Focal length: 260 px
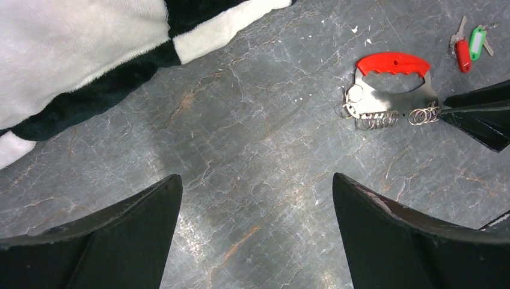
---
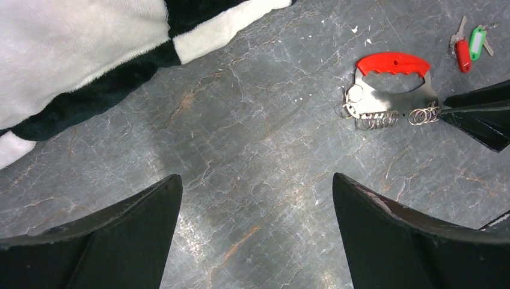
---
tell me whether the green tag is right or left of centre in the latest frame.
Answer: right
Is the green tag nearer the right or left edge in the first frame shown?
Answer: right
